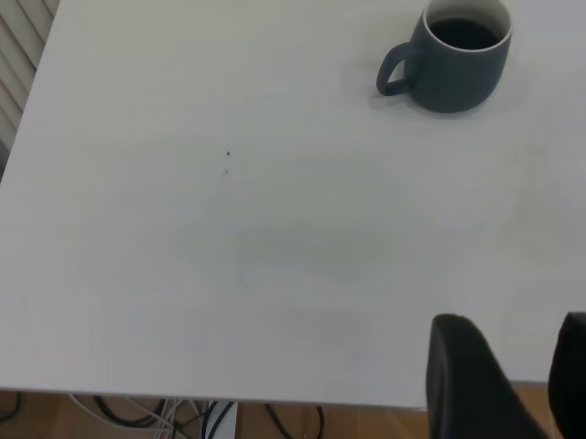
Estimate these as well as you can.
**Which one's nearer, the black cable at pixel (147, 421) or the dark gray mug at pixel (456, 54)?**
The dark gray mug

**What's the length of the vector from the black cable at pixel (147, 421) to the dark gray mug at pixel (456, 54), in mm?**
Approximately 1195 mm

